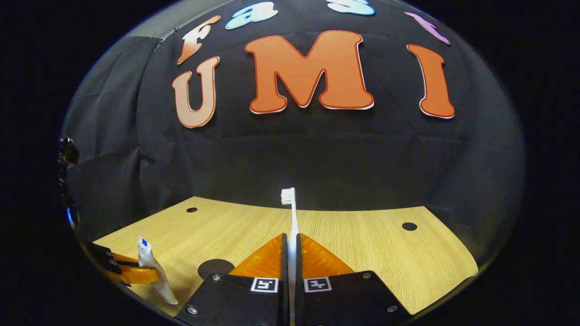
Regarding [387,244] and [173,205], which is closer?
[387,244]

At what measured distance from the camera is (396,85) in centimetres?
31.4

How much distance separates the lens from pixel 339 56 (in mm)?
322

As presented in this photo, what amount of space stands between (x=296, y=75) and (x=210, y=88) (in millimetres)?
308

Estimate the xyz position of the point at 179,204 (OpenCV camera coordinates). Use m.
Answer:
(-0.538, 0.224, 0.607)

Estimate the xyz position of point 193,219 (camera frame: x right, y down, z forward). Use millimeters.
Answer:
(-364, 240, 481)

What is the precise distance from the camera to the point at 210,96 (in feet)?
1.51

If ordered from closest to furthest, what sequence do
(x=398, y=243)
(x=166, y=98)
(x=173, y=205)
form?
(x=398, y=243), (x=166, y=98), (x=173, y=205)

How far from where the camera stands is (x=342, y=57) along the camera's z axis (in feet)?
1.05

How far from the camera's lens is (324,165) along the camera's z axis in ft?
1.53

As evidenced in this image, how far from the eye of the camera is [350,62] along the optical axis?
32.2 cm

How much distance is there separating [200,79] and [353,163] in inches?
24.99

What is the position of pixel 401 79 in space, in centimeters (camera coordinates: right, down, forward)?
(31.5, -27.3, 30.0)

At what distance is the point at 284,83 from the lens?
0.39 m

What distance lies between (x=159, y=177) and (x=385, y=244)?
3.205 feet

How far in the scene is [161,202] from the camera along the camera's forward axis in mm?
603

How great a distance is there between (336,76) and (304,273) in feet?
1.49

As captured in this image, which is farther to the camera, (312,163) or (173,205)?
(173,205)

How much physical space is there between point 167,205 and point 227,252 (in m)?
0.57

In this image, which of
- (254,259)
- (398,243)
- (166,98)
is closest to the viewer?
(254,259)

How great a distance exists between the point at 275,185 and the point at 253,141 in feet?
0.61

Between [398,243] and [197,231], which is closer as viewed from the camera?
[398,243]

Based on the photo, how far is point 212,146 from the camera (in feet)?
1.77
